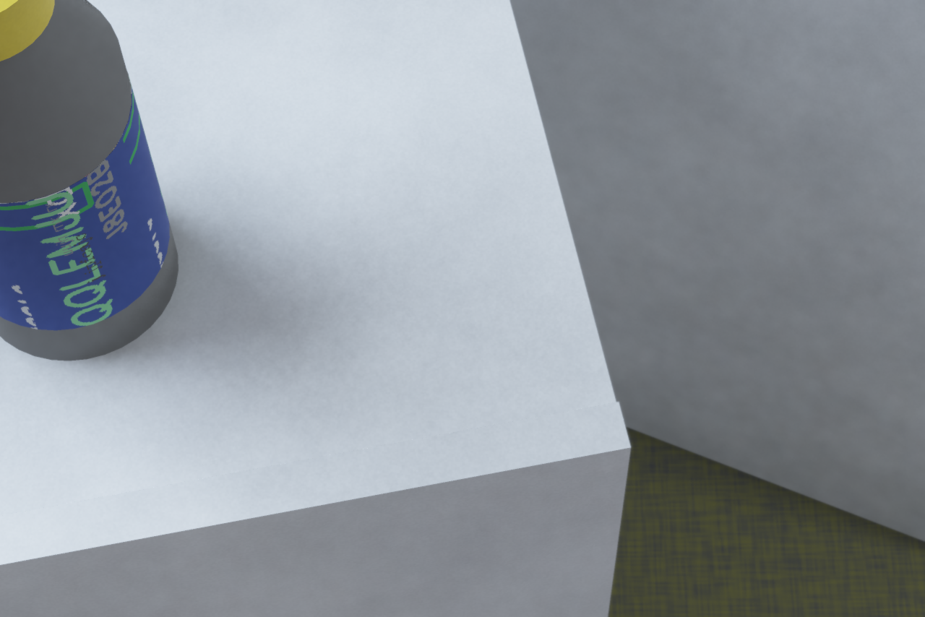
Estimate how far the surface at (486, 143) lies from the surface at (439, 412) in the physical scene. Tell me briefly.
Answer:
About 7.6 centimeters apart.
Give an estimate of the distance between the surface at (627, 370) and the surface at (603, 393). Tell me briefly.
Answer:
Looks like 61.3 centimeters.
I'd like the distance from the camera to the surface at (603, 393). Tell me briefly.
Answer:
Somewhere near 44.7 centimeters.
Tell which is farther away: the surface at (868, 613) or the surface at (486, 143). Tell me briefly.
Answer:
The surface at (868, 613), by depth.
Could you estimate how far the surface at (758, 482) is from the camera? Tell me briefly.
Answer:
109.9 centimeters.
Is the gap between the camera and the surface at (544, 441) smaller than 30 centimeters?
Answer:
nope
